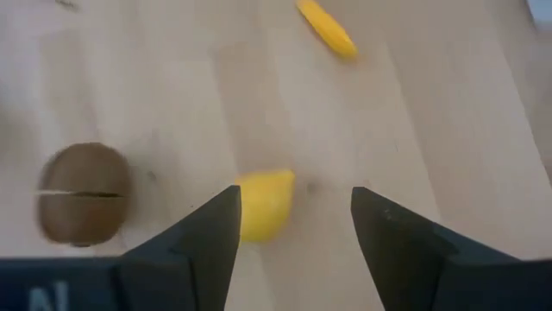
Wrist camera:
pixel <218, 123> or the lemon at pixel <263, 203> farther away = pixel <218, 123>
pixel <227, 36> camera distance (cm) = 23.3
estimated 3D distance, pixel <513, 101> to the lemon at pixel <263, 203> (cm) = 22.7
pixel <205, 47> z-depth (cm) = 23.1
pixel <509, 140> ↔ pixel <227, 36> distance (cm) = 24.9
